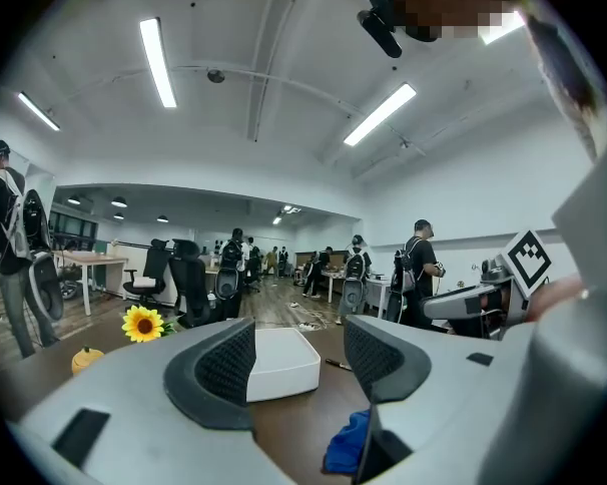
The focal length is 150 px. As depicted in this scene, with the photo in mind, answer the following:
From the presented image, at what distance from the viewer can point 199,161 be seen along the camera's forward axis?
88.82 inches

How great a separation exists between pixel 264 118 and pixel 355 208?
102.89 inches

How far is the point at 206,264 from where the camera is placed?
2.589 meters

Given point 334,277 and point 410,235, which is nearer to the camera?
point 410,235

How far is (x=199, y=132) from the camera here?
222.0 cm

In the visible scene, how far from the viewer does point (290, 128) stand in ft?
8.017

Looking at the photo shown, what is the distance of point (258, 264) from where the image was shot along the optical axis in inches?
158.62

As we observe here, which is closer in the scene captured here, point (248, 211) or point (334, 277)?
point (334, 277)

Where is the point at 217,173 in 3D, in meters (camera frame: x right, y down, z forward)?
(-1.535, -1.244, 2.382)

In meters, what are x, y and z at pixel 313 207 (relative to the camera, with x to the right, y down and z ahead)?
(0.194, -0.701, 3.023)

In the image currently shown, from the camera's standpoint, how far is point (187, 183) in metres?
2.183

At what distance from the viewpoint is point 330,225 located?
465.8cm

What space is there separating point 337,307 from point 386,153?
332.9 centimetres

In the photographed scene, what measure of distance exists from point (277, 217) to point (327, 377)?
467.0 centimetres

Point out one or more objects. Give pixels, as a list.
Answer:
- towel (349, 442)

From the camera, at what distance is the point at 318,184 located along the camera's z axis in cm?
308.8

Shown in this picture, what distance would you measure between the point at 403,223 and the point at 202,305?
3.293 metres

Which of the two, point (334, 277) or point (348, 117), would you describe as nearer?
point (348, 117)
